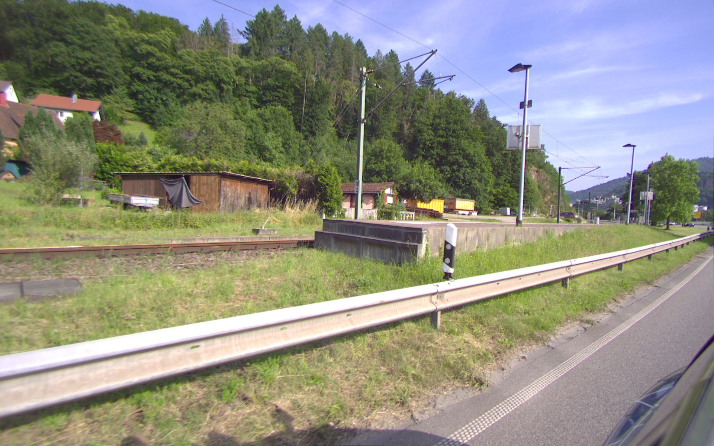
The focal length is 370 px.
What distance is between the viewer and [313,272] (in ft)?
21.3

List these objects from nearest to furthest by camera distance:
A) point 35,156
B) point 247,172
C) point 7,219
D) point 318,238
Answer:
1. point 318,238
2. point 7,219
3. point 35,156
4. point 247,172

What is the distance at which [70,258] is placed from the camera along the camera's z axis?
19.4 feet

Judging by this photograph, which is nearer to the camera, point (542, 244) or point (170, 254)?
point (170, 254)

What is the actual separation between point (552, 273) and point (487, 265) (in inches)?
45.0

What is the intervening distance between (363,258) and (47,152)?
53.1 feet

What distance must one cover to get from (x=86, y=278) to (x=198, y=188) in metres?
17.6

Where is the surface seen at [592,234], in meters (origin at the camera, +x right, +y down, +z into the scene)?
(8.63, 0.55, 13.24)

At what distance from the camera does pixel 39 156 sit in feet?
52.0

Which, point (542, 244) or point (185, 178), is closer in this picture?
point (542, 244)

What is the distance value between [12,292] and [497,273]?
698 centimetres

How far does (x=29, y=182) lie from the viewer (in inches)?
583

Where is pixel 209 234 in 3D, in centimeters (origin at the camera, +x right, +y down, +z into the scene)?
(-490, 52, 1270)

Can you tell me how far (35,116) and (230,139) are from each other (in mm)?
35735

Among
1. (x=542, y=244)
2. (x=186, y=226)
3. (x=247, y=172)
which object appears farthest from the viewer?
(x=247, y=172)

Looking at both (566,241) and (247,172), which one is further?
(247,172)

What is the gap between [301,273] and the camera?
6422mm

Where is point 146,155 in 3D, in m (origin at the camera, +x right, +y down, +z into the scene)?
(-17.74, -5.28, 31.80)

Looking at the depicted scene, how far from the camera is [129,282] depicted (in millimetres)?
5021

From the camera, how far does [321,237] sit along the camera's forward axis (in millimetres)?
8829

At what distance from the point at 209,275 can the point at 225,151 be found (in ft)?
208

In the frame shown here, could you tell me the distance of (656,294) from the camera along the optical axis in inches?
295

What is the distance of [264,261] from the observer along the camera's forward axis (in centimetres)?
712
